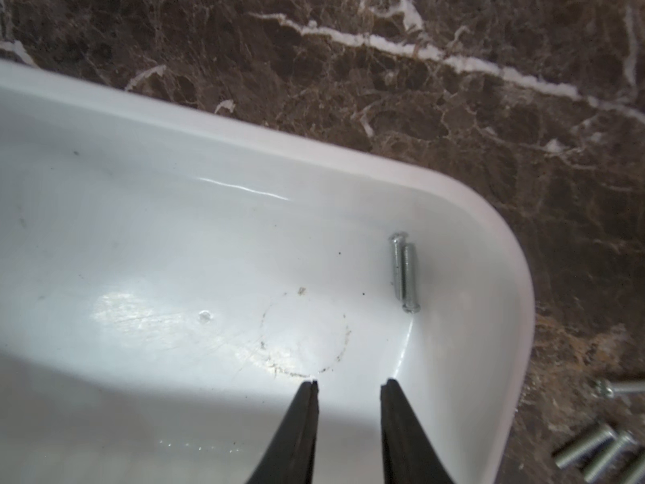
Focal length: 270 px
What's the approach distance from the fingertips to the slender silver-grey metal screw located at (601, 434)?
about 2.3 centimeters
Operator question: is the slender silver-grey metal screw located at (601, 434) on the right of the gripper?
yep
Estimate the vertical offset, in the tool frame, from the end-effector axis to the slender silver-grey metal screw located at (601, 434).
5.7 centimeters down
